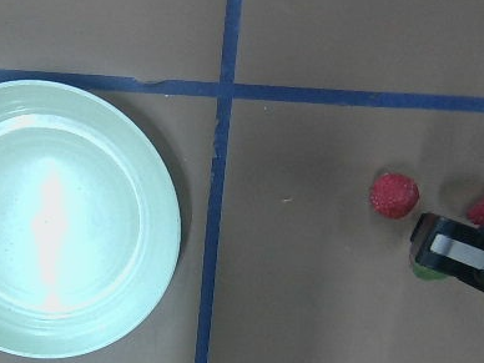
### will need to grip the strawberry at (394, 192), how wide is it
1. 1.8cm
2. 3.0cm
2. 3.0cm

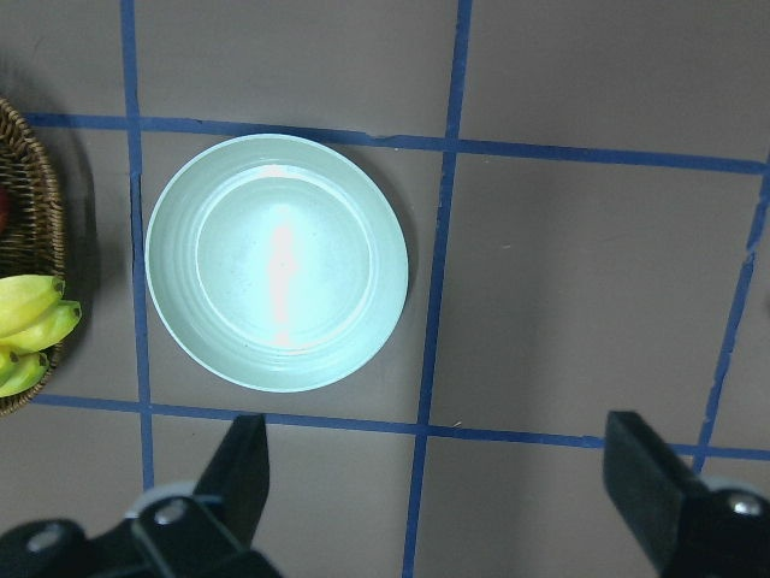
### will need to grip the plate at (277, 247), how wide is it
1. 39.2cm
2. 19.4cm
2. 19.4cm

